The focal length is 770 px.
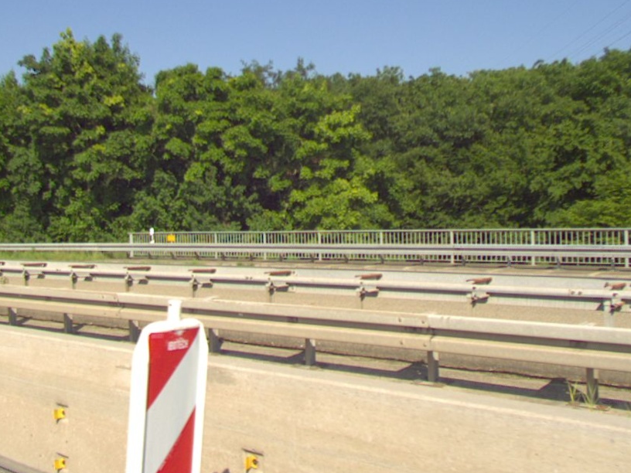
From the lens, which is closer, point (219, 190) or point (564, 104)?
point (219, 190)

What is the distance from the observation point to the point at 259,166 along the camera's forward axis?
32.6m

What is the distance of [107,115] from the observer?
3469 centimetres

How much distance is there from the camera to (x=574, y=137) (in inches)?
1464

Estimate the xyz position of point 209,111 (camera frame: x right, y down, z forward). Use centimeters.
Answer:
(-464, -532, 3343)

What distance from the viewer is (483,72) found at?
164ft

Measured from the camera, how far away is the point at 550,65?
175 ft

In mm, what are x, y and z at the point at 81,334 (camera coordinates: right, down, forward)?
(-3128, 1271, 10071)

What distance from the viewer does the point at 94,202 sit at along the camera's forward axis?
3652 centimetres

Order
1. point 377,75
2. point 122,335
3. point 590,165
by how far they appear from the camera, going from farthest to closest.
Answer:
point 377,75 → point 590,165 → point 122,335

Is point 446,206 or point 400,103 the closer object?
point 446,206

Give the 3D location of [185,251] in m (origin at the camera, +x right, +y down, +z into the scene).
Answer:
(-4.88, 0.56, 28.43)

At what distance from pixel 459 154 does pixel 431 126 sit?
418 cm

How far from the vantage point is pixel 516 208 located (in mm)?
42780

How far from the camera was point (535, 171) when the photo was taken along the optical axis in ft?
122

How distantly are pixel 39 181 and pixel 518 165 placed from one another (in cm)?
2400

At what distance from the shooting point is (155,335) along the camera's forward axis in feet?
31.9

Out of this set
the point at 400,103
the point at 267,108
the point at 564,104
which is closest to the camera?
the point at 267,108

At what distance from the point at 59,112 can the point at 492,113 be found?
25.7m

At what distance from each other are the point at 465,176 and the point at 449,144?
2.02 metres

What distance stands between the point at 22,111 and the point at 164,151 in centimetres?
795

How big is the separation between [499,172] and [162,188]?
16395mm
